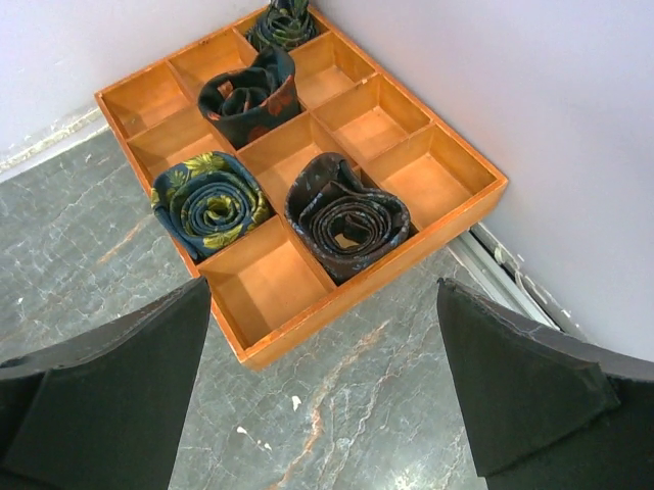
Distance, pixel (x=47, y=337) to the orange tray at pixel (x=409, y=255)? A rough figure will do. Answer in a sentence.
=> Between pixel (x=47, y=337) and the orange tray at pixel (x=409, y=255), the distance is 33 cm.
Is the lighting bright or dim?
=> Bright and fairly even
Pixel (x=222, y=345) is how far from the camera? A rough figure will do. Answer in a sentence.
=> The depth of pixel (x=222, y=345) is 34 cm.
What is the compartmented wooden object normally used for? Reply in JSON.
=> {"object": "compartmented wooden tray", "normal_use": "storing and sorting small items"}
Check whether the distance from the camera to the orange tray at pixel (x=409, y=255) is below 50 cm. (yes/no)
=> Yes.
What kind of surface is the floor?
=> Grey marble-look with pale and brown veins
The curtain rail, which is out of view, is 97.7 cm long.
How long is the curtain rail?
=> 97.7 cm
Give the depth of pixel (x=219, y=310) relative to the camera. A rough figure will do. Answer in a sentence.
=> From the look of it, pixel (x=219, y=310) is 31 cm from the camera.
